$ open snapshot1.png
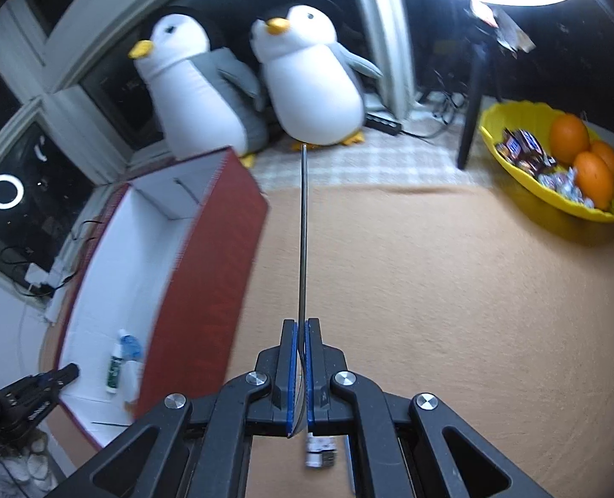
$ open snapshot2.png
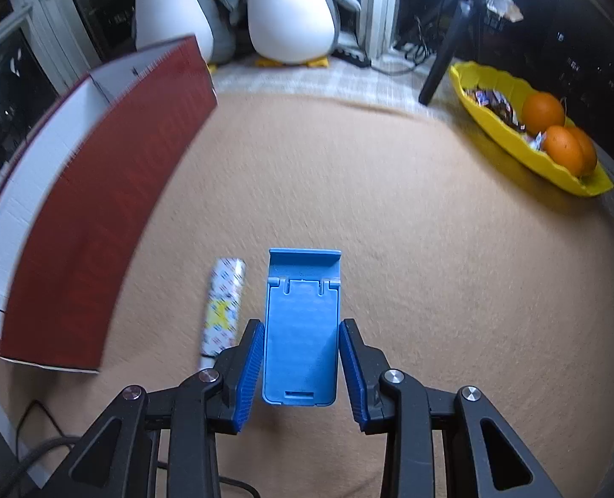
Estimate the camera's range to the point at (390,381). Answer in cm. The range from the camera to the point at (390,381) is 7.3 cm.
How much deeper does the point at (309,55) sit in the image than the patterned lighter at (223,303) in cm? Along the optical axis, the point at (309,55) is offset behind the patterned lighter at (223,303) by 12.2 cm.
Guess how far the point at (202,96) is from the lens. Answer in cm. From the lens, the point at (202,96) is about 23.1 cm away.
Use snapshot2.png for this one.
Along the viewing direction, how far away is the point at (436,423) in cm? The point at (436,423) appears at a camera distance of 6.1 cm.
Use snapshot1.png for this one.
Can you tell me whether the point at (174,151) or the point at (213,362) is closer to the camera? In the depth comparison of the point at (174,151) and the point at (213,362), the closer one is the point at (213,362).
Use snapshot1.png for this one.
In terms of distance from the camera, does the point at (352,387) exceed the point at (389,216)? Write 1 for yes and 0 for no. 0
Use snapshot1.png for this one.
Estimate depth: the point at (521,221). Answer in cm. The depth at the point at (521,221) is 21.7 cm.
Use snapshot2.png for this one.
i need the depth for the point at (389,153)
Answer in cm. The range from the camera to the point at (389,153) is 22.6 cm.
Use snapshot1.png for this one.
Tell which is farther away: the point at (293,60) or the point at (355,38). Of the point at (293,60) and the point at (355,38), the one with the larger depth is the point at (355,38).
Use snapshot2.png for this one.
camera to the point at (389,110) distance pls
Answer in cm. By my estimate, the point at (389,110) is 25.5 cm from the camera.
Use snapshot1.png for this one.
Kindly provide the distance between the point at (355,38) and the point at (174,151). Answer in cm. As the crow flies, the point at (355,38) to the point at (174,151) is 34.8 cm.
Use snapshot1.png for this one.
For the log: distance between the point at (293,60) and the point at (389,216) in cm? The point at (293,60) and the point at (389,216) sit about 21.7 cm from each other.
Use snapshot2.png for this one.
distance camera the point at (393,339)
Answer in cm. The image puts the point at (393,339) at a depth of 16.0 cm.
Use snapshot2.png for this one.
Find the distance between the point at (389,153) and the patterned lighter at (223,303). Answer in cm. Measured point to point, the point at (389,153) and the patterned lighter at (223,303) are 19.2 cm apart.
